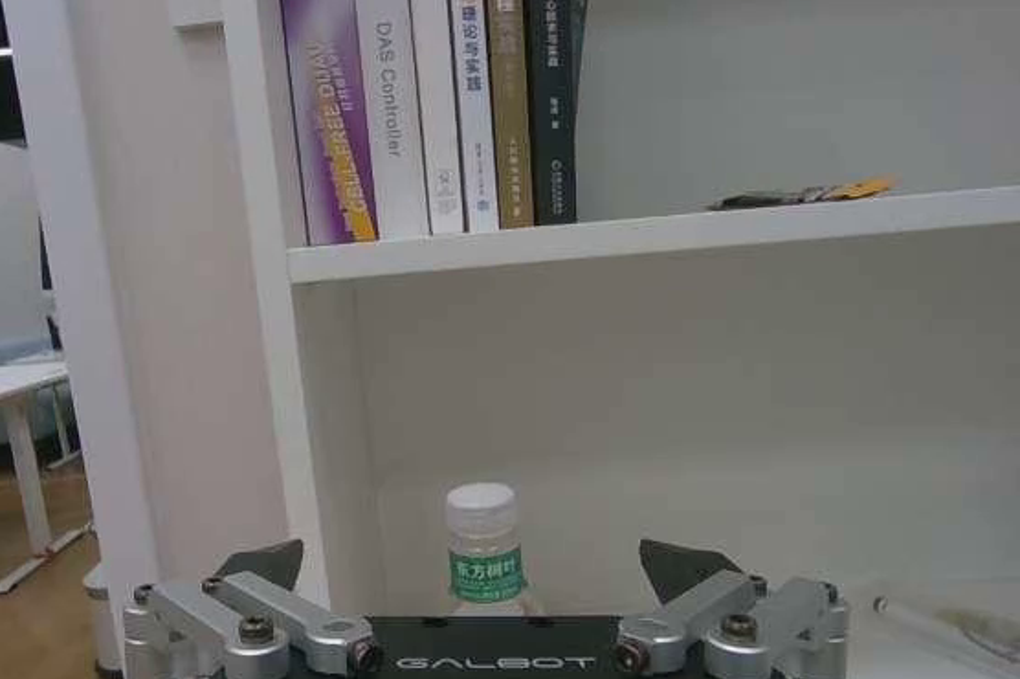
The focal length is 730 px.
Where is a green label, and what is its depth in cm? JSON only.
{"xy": [479, 578], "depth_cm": 39.6}
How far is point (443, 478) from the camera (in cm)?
64.9
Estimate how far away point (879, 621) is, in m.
0.604
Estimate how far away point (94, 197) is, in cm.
61.0
